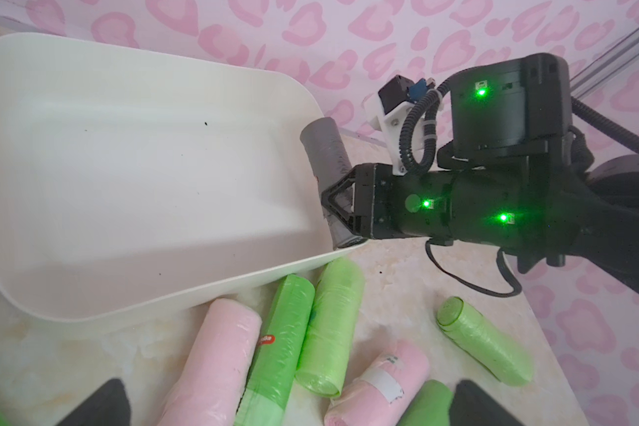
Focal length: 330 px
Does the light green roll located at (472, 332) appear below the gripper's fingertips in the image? no
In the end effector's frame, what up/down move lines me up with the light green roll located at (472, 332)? 25.6 cm down
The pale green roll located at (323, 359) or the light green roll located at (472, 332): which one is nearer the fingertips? pale green roll
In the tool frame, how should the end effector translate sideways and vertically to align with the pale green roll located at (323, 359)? 3.3 cm right, 17.3 cm down
